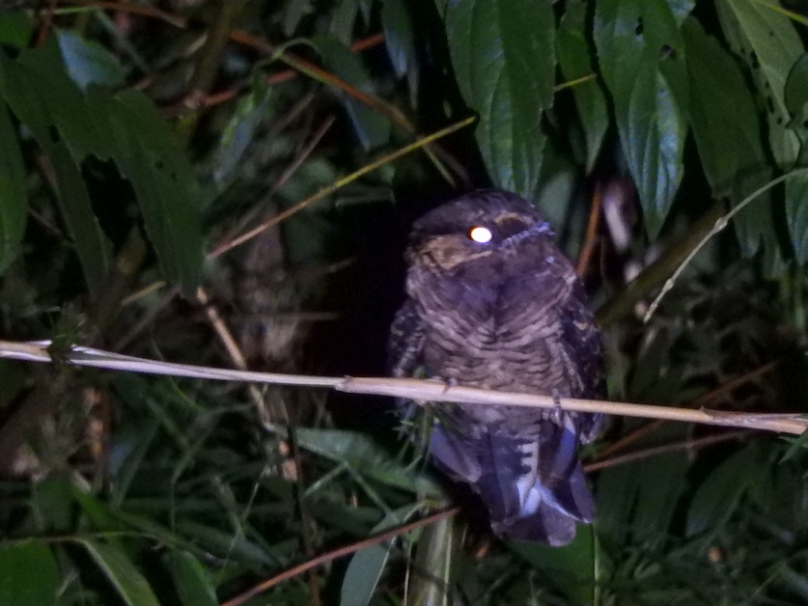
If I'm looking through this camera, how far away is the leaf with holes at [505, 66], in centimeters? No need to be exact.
90
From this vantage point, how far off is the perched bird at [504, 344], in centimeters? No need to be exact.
122
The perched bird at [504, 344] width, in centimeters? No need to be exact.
13
